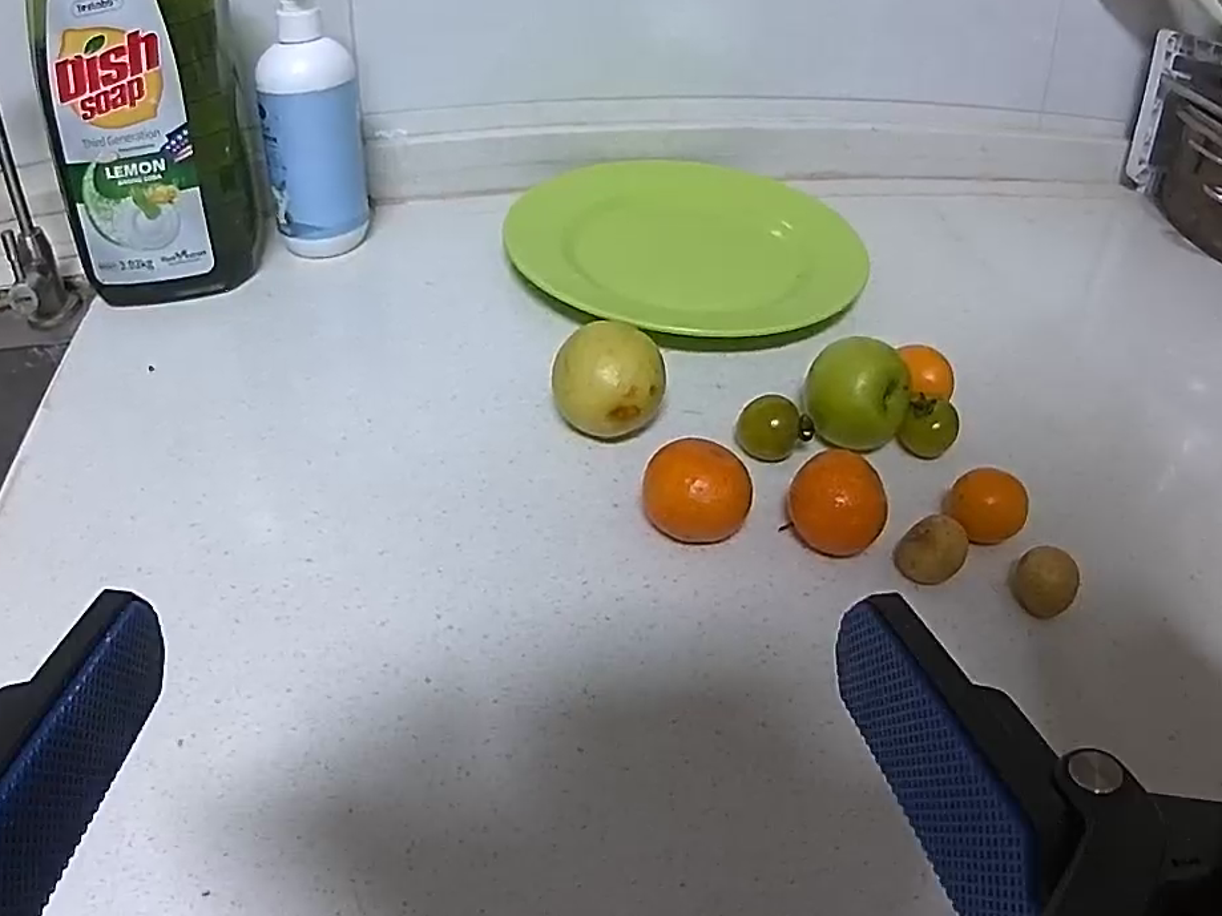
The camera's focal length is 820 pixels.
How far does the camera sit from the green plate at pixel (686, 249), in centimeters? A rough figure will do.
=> About 49 centimeters.
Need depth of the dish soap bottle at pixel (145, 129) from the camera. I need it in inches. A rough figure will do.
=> About 16 inches.
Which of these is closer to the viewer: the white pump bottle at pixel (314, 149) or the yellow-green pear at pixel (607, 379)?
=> The yellow-green pear.
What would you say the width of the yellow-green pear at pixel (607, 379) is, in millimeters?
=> About 48 millimeters.
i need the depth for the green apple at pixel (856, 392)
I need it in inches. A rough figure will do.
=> About 13 inches.
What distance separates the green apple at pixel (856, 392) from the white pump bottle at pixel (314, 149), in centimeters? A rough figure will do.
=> About 32 centimeters.
